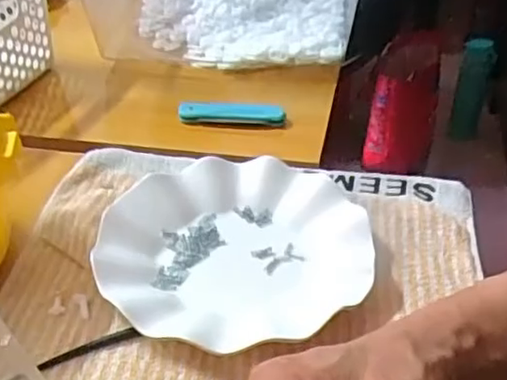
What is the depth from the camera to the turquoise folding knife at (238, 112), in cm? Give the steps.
Edges: (177, 111), (286, 115)
Physical size across the view ≈ 10.1 cm
Size in pixels = sqrt((286 - 177)^2 + (115 - 111)^2) = 109 px
Focal length ≈ 630 px
Distance = focal length * physical size / size in pixels = 630 * 10.1 / 109 = 58.4 cm
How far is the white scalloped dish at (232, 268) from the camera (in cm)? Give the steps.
Edges: (89, 255), (375, 255)
Physical size across the view ≈ 19.8 cm
Size in pixels = 375 - 89 = 286 px
Distance = focal length * physical size / size in pixels = 630 * 19.8 / 286 = 43.6 cm
